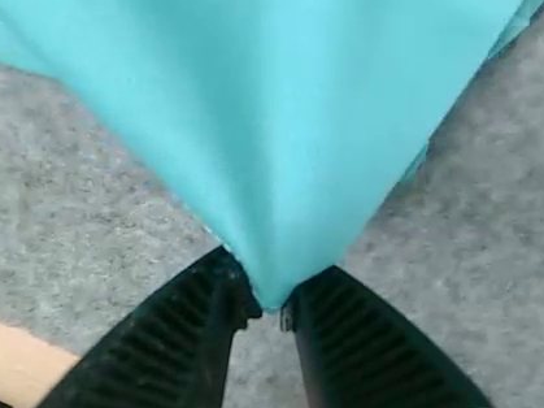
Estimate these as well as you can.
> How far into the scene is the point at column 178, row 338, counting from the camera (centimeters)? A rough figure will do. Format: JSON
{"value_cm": 10}
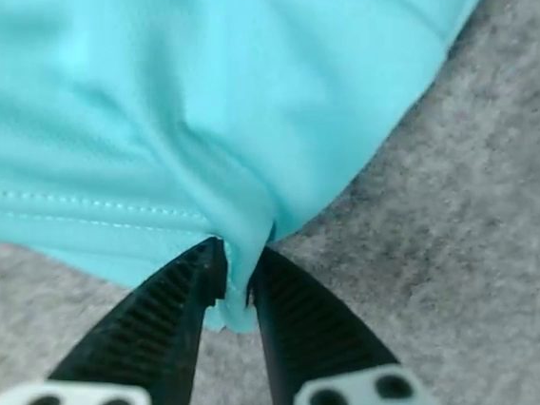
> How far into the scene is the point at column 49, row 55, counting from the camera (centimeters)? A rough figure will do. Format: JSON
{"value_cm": 10}
